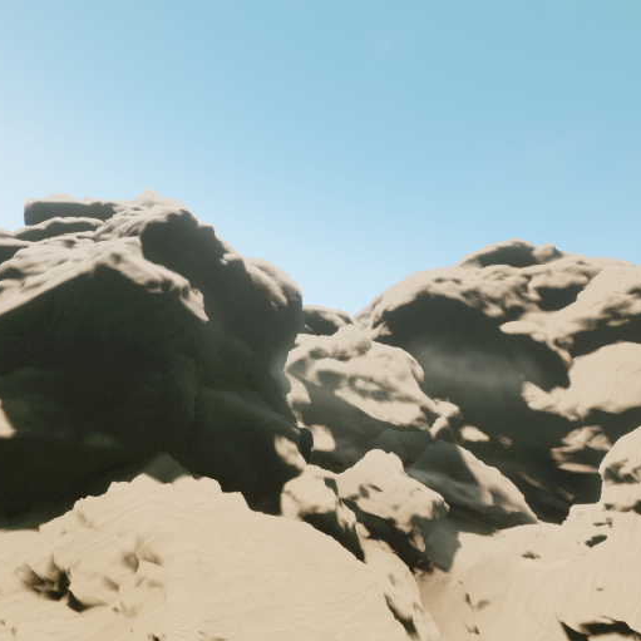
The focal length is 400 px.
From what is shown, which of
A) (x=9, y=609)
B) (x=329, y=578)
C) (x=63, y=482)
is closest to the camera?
(x=9, y=609)

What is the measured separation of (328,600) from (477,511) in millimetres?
55140

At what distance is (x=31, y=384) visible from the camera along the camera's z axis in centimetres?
3510

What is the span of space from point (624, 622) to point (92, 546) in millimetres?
42949

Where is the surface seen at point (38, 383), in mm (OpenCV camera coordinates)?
(-25960, 5786, 35699)

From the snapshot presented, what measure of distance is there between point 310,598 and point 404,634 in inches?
330

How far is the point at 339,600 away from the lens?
91.4ft

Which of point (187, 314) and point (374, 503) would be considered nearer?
point (187, 314)

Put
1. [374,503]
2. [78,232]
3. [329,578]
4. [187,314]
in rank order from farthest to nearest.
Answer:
[374,503]
[78,232]
[187,314]
[329,578]

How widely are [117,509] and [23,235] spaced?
42.2 metres

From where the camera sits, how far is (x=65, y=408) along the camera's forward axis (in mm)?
35678

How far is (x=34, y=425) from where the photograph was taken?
31491mm

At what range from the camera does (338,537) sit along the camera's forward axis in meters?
45.4

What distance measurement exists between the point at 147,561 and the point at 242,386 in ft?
114

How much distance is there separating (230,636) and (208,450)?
2455cm

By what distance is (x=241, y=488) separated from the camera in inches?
1705

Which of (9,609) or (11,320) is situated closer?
(9,609)

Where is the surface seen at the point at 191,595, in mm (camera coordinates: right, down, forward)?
(-6883, 14523, 20876)

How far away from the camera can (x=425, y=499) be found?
60862mm

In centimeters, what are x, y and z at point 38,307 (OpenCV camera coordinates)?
(-2825, -121, 3887)

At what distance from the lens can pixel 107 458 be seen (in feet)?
113

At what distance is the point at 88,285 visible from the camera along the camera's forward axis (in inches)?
1623
